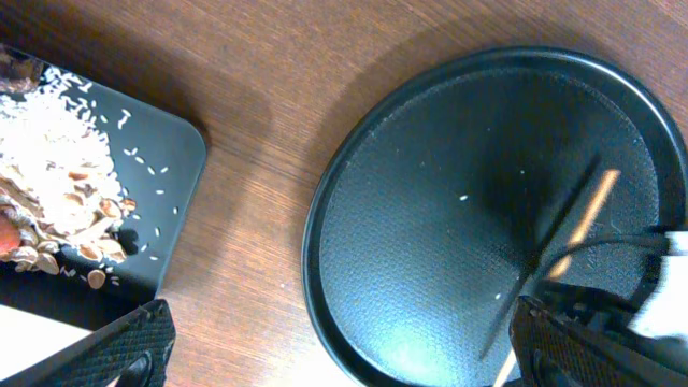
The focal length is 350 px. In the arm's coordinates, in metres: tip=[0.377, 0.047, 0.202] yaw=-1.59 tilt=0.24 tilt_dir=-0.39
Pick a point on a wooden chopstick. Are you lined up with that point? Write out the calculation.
Wooden chopstick: pixel (610, 176)
Spot straight below the gripper: (322, 178)
Gap right in the image ~ 0.271 m
Gap up in the image ~ -0.001 m
Image right, in the arm's axes = (cos(yaw), sin(yaw)) = (cos(-1.59), sin(-1.59)) = (-0.019, -1.000)
Image up, in the arm's axes = (-sin(yaw), cos(yaw)) = (1.000, -0.019)
Move = gap right * image right + gap up * image up = 0.271 * (-0.019, -1.000) + (-0.001) * (1.000, -0.019) = (-0.006, -0.271) m
New position = tip + move = (0.377, 0.047) + (-0.006, -0.271) = (0.371, -0.224) m
Distance to move = sqrt((-0.006)**2 + (-0.271)**2) = 0.271 m
Lined up (within 0.02 m)? 0.271 >= 0.02, so no
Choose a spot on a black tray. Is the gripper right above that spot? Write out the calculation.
Black tray: pixel (459, 162)
Spot straight below the gripper: (322, 178)
Gap right in the image ~ 0.121 m
Gap up in the image ~ 0.012 m
Image right, in the arm's axes = (cos(yaw), sin(yaw)) = (cos(-1.59), sin(-1.59)) = (-0.019, -1.000)
Image up, in the arm's axes = (-sin(yaw), cos(yaw)) = (1.000, -0.019)
Move = gap right * image right + gap up * image up = 0.121 * (-0.019, -1.000) + 0.012 * (1.000, -0.019) = (0.010, -0.121) m
New position = tip + move = (0.377, 0.047) + (0.010, -0.121) = (0.387, -0.074) m
Distance to move = sqrt(0.010**2 + (-0.121)**2) = 0.121 m
Lined up (within 0.02 m)? 0.121 >= 0.02, so no
